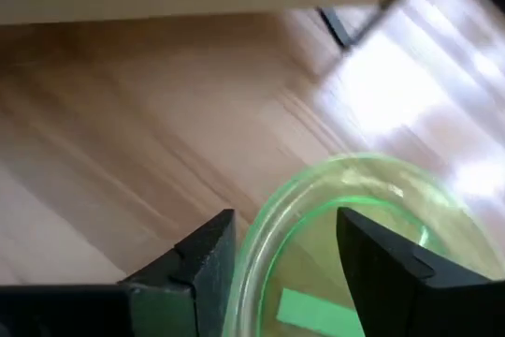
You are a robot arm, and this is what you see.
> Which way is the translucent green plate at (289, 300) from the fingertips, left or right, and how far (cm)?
0.2 centimeters right
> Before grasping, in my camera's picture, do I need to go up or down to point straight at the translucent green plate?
Down
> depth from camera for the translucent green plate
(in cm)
Around 12.9 centimeters
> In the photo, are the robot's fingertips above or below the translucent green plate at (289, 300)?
Above
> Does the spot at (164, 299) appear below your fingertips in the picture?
Yes
